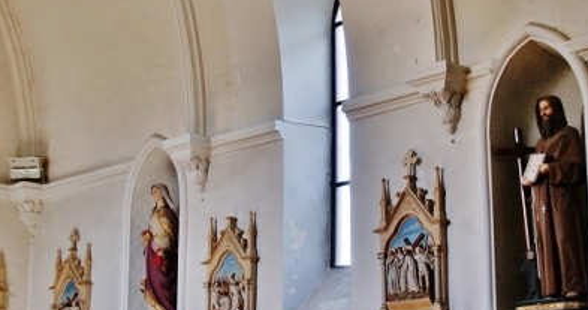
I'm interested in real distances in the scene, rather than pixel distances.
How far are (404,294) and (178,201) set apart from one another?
327 cm

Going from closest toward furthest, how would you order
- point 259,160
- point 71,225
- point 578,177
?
point 578,177
point 259,160
point 71,225

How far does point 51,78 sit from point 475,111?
18.5 feet

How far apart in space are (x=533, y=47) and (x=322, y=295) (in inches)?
114

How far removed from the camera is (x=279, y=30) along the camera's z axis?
10540mm

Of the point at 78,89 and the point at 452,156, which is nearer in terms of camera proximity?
the point at 452,156

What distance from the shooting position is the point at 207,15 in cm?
1106

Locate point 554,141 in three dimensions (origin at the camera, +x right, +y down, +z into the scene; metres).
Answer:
(1.77, -0.09, 8.20)

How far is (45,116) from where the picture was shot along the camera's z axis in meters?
13.0

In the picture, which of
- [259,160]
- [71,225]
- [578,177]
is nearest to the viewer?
[578,177]

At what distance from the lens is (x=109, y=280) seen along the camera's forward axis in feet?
39.0

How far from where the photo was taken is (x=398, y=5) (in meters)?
9.43

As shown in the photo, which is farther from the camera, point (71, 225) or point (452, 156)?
point (71, 225)

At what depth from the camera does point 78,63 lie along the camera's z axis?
12471mm

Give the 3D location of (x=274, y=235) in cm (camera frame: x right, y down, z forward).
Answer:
(-16, 68, 1027)

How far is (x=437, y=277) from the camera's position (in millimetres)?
8712

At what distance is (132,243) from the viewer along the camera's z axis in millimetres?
11732

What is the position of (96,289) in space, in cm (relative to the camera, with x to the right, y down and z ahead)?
(-193, 132, 1203)

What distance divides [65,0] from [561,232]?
627 centimetres

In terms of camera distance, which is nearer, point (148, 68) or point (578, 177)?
point (578, 177)

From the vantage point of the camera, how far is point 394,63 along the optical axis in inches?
372

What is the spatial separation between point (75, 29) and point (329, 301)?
429cm

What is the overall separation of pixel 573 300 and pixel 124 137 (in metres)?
5.53
